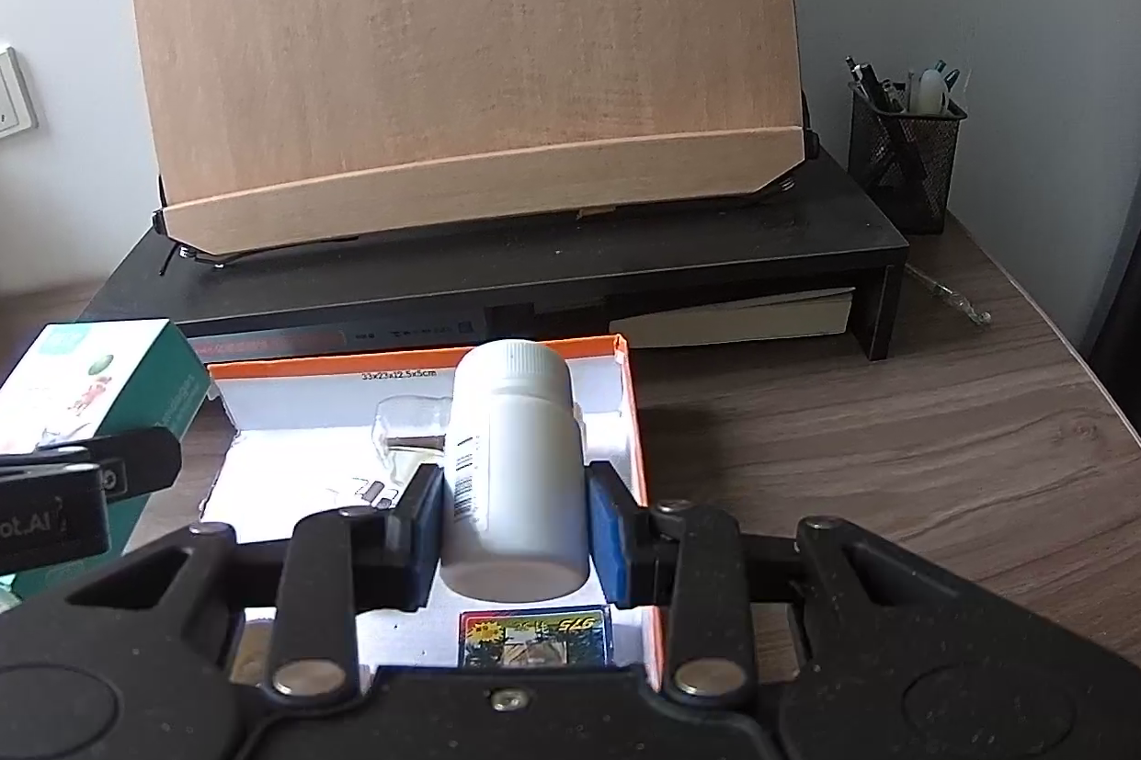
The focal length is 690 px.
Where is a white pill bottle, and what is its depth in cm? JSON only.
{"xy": [516, 471], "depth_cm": 12.6}
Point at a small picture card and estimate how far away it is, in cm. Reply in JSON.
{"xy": [534, 637], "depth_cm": 23.5}
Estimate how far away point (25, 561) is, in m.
0.102
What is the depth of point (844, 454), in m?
0.306
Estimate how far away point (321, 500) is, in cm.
32.9
